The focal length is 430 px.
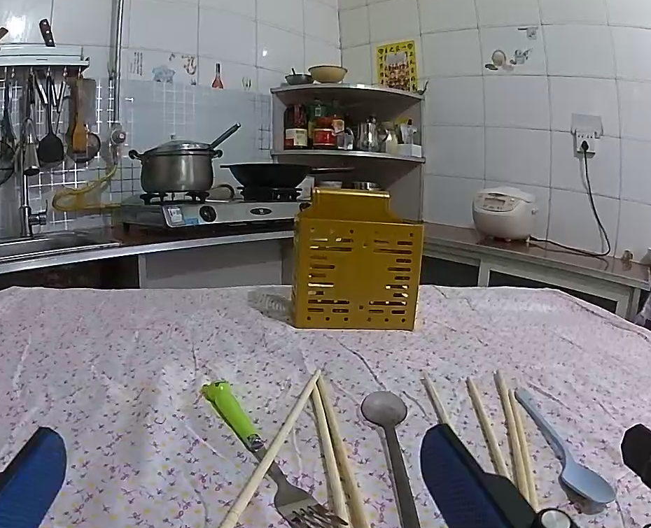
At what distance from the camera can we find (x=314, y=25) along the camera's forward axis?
7.203 feet

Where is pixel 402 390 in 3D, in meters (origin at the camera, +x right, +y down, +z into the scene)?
(0.070, 0.109, 0.367)

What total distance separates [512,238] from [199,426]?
1.538 m

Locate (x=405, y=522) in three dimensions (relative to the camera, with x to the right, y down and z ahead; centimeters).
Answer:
(5.0, 13.8, 20.4)

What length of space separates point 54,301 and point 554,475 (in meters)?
0.621

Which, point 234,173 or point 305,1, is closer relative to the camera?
point 234,173

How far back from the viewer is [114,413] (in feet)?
0.921

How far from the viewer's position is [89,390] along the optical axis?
1.002 ft

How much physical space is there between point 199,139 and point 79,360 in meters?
1.585

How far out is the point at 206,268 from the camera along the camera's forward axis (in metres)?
1.287

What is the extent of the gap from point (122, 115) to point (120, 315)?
129.1 cm

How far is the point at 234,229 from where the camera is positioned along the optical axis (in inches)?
52.43

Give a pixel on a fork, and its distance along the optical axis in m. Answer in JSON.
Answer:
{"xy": [276, 473], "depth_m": 0.242}

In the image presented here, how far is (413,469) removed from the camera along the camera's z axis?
0.840 feet

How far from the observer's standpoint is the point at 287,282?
154.0 centimetres

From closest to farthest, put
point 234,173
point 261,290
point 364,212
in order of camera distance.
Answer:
1. point 364,212
2. point 261,290
3. point 234,173

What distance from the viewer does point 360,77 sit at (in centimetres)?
229.7

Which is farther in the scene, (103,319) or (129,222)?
(129,222)
